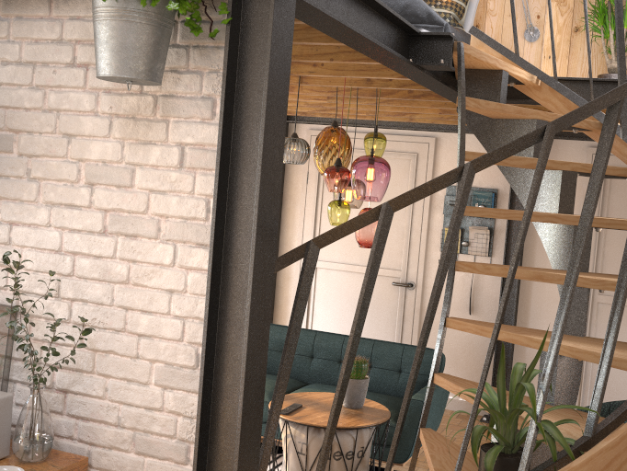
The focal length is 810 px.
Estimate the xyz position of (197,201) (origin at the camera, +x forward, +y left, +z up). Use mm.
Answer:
(2358, 332, 96)

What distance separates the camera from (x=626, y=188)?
6.29 m

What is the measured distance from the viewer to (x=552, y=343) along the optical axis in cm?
236

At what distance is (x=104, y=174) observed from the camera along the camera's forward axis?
2480 mm

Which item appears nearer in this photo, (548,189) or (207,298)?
(207,298)

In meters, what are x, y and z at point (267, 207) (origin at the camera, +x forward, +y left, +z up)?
(2.23, 0.12, 0.08)

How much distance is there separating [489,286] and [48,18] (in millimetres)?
4910

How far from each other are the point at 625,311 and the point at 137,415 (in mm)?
4885

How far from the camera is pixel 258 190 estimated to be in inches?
85.5

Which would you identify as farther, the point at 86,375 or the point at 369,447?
the point at 369,447

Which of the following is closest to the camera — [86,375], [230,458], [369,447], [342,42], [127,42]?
[127,42]

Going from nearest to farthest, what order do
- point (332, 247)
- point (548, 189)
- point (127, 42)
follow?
point (127, 42) → point (548, 189) → point (332, 247)

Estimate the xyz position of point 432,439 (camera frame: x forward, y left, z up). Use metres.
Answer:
(3.16, -0.46, -0.79)

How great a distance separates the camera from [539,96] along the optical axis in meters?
4.21

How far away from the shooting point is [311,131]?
24.0 feet

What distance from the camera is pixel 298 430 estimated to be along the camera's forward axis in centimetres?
425

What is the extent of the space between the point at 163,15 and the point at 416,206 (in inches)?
196

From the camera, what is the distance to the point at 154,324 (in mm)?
2424

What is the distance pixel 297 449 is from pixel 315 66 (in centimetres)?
197

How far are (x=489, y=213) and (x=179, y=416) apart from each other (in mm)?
1561

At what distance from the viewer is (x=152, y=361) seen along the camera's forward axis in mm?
2435

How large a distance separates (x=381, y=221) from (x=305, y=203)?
16.6ft

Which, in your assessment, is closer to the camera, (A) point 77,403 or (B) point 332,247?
(A) point 77,403
